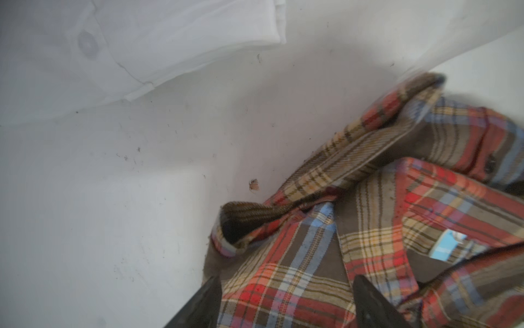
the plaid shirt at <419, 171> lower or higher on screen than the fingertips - Higher
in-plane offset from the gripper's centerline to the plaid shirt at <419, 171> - Right 9.5 cm; up 3.4 cm
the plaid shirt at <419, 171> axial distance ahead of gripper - 3.8 cm
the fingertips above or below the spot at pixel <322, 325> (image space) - Above
